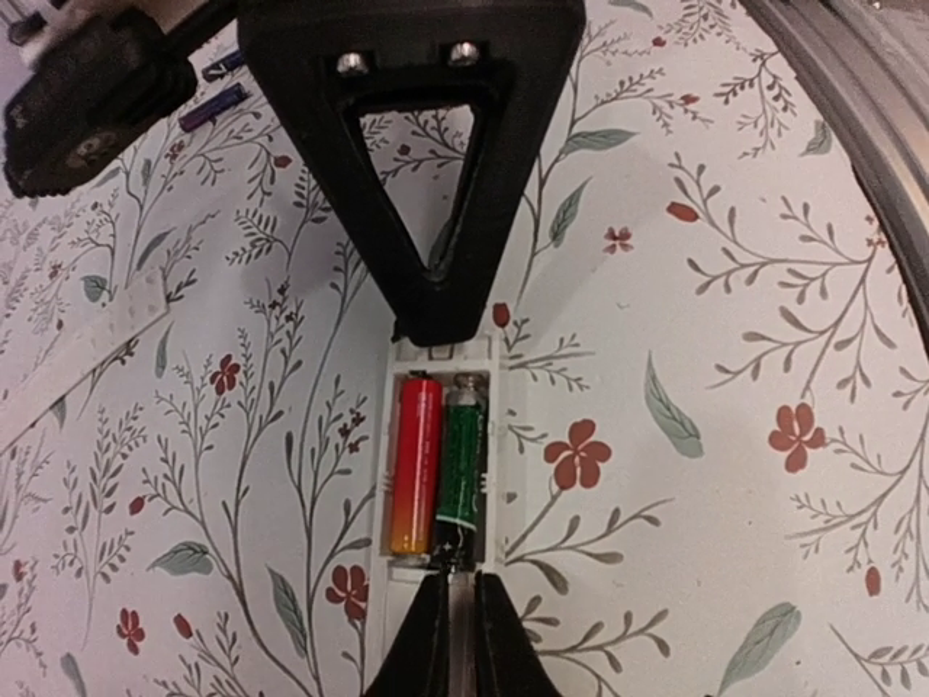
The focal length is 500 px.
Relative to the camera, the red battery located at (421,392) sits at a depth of 0.120 metres.
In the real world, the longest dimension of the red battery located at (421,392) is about 0.042 metres.
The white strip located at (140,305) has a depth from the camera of 0.190 metres.
